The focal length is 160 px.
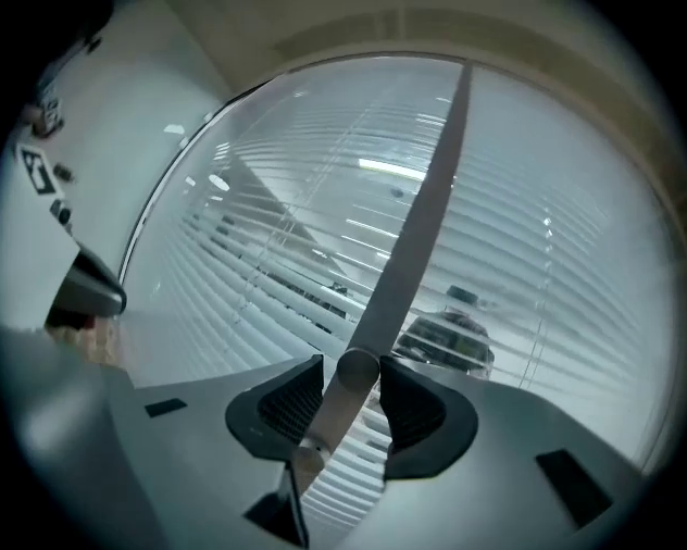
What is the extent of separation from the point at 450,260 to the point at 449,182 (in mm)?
80

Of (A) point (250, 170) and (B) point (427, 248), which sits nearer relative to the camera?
(B) point (427, 248)

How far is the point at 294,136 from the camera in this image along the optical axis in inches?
10.36

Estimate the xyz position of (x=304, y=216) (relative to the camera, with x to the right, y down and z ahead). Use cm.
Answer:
(-4.9, -7.4, 20.0)

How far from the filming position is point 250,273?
7.92 inches

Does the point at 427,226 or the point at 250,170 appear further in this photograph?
the point at 250,170

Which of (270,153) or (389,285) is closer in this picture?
(389,285)

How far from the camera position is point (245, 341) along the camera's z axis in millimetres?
172

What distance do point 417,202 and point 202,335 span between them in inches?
12.90

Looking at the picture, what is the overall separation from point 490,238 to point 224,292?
0.323 m

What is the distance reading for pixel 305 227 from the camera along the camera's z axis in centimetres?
19.5

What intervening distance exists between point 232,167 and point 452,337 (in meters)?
0.508

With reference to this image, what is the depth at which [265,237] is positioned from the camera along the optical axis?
8.32 inches

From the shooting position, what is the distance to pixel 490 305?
10.8cm

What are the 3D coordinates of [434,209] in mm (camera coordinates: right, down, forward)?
(80, -58, 129)

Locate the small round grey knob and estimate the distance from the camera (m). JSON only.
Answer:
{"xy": [359, 367], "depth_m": 0.107}

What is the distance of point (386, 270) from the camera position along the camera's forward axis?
4.99 inches

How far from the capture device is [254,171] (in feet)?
0.880
